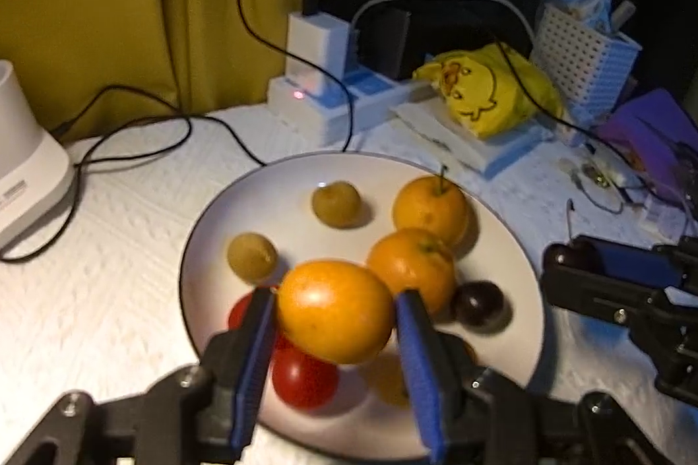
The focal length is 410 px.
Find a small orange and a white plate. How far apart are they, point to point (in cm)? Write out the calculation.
Small orange: at (334, 309), depth ≈ 10.9 cm
White plate: at (268, 201), depth ≈ 22.2 cm
Gap across the image ≈ 4.7 cm
Depth gap = 22.2 - 10.9 = 11.3 cm
Straight-line distance = √(gap across the image² + depth gap²) = √(4.7² + 11.3²) = 12.2 cm
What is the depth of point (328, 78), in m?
0.296
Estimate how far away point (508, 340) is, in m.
0.180
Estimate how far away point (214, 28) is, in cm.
26.6
